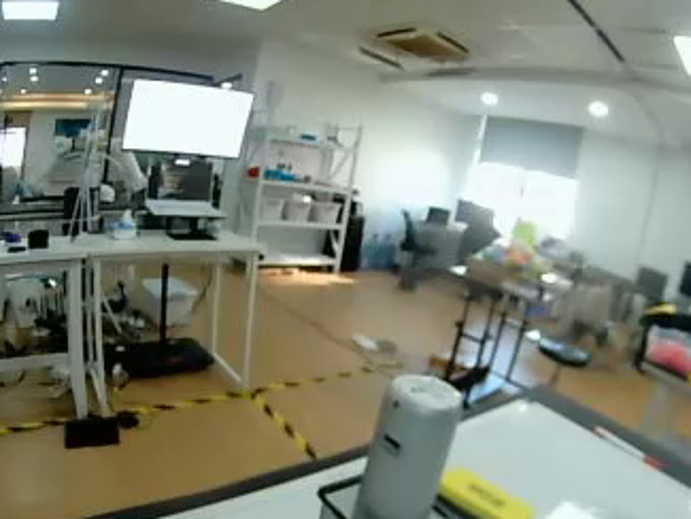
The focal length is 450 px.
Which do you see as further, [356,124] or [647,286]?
[356,124]

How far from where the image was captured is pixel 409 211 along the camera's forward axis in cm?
607.5

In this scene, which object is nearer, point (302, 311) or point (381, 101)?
point (302, 311)

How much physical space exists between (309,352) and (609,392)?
7.675 feet

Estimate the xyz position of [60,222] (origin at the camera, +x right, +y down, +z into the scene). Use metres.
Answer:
(-1.904, -0.343, 2.607)

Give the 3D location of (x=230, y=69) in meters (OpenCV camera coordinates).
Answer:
(-1.400, -2.407, 5.123)

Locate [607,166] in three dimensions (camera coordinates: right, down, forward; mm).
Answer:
(2956, -1206, 4522)

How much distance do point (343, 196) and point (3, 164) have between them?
14.360ft

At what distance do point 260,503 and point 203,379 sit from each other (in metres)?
1.979

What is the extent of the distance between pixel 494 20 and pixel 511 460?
137.38 inches

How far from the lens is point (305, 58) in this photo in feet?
15.900

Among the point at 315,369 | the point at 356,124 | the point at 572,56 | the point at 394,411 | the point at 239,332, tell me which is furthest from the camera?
the point at 356,124

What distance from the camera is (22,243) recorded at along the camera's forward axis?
1475mm

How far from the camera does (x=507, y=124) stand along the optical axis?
5.466m

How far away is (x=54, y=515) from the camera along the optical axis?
107.6 cm

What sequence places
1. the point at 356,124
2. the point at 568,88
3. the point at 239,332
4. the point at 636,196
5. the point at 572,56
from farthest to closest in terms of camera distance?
1. the point at 356,124
2. the point at 636,196
3. the point at 568,88
4. the point at 572,56
5. the point at 239,332

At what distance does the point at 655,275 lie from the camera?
402.7 centimetres

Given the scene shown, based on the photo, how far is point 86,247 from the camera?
1.560 m

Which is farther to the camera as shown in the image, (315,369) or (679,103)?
(679,103)

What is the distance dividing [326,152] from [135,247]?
3918 millimetres

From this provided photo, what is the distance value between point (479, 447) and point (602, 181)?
501.1cm

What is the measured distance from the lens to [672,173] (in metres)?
3.945

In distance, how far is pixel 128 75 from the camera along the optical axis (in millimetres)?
4933
